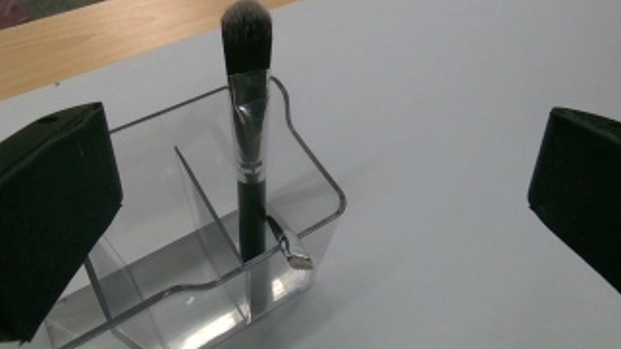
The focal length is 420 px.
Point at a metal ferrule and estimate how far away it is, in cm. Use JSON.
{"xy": [247, 83], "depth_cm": 15.2}
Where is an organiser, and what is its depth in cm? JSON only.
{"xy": [162, 295], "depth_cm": 11.6}
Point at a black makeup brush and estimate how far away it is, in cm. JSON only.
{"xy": [245, 18], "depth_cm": 14.3}
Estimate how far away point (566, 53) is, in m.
0.347
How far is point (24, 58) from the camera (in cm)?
31.7
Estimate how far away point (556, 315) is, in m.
0.223
